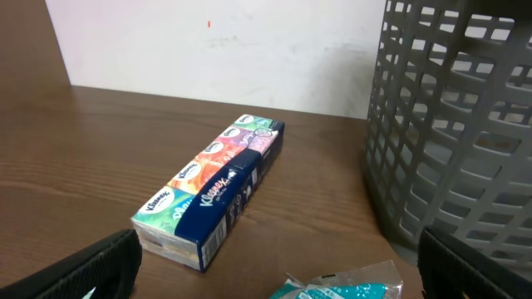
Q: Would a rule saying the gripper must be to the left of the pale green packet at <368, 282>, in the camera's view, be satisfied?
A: yes
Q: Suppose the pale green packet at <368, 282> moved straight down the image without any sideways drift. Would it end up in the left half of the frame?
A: no
